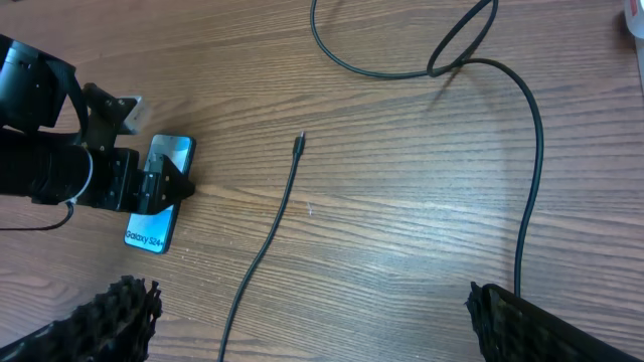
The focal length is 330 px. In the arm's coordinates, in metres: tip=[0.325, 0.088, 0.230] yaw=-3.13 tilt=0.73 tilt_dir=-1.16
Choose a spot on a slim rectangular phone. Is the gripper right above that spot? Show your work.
Slim rectangular phone: at (151, 227)
Spot straight below the gripper: (401, 269)
Offset right in the picture ≈ -0.316 m
Offset up in the picture ≈ 0.047 m
Picture right, in the arm's axes = (cos(yaw), sin(yaw)) = (cos(-3.13), sin(-3.13)) = (-1.000, -0.012)
Picture up, in the arm's axes = (-sin(yaw), cos(yaw)) = (0.012, -1.000)
Move = offset right × picture right + offset up × picture up = -0.316 × (-1.000, -0.012) + 0.047 × (0.012, -1.000) = (0.317, -0.043) m
Goal = tip + move = (0.325, 0.088) + (0.317, -0.043) = (0.642, 0.045) m
Length of the move = √(0.317² + (-0.043)²) = 0.320 m
Lined up (within 0.02 m)? 0.320 ≥ 0.02, so no
